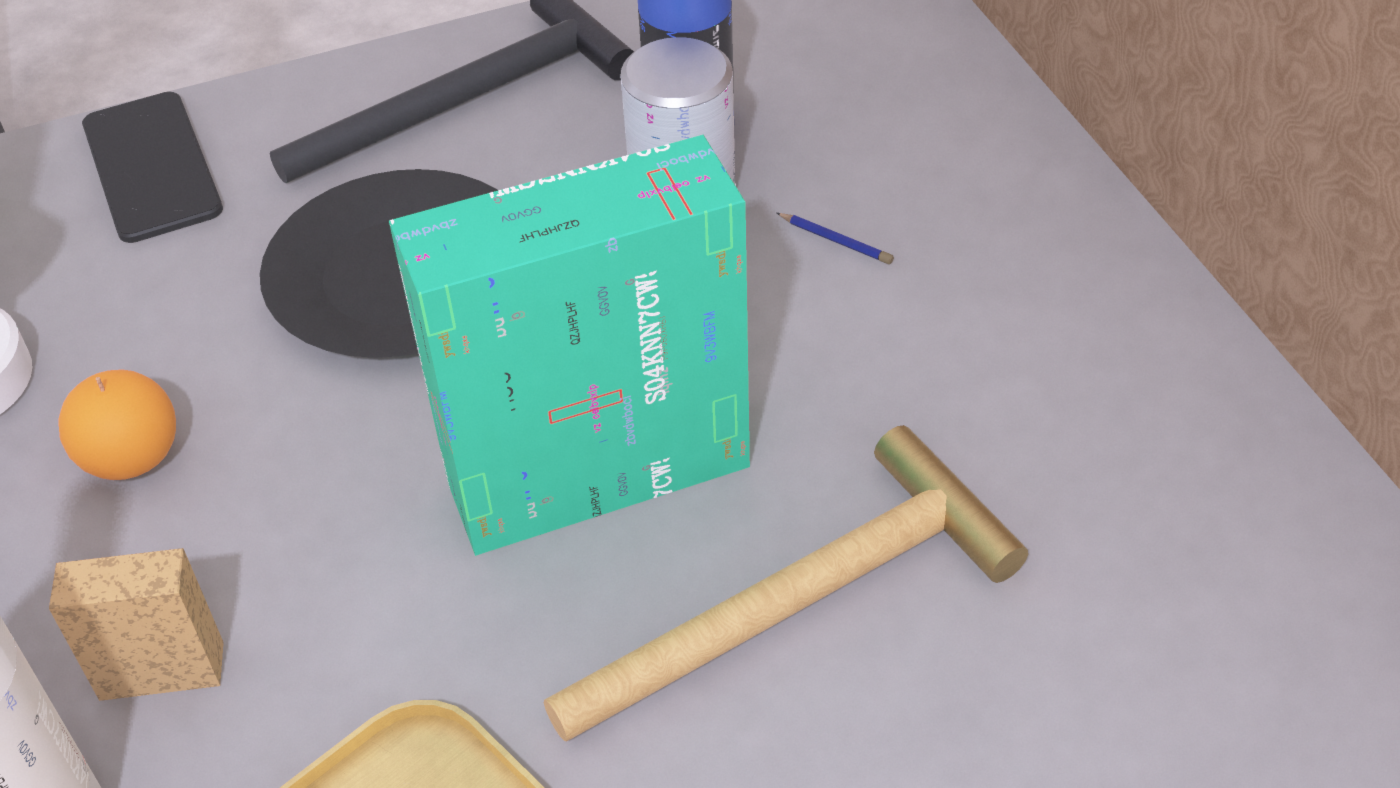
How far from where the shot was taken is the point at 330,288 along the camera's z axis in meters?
1.139

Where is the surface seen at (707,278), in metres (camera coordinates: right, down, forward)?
(0.004, -0.061, 0.898)

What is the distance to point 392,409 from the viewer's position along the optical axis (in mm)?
1069

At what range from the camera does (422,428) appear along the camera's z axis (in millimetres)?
1057

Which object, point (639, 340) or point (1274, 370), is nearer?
point (639, 340)

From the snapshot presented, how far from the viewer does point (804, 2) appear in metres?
1.348

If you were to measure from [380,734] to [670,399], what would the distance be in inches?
9.50

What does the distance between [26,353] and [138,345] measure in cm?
6.9

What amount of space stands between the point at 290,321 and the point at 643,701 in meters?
0.368

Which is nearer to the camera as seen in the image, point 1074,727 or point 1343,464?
point 1074,727

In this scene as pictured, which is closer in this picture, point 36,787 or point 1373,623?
point 36,787

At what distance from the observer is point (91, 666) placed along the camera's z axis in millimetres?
906

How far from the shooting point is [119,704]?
92.9cm

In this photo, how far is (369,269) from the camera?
1.150 meters

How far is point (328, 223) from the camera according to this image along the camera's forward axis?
117.3 cm

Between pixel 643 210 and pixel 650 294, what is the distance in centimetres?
4.8

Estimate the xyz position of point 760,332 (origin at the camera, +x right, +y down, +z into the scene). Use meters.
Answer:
(0.039, -0.040, 1.104)
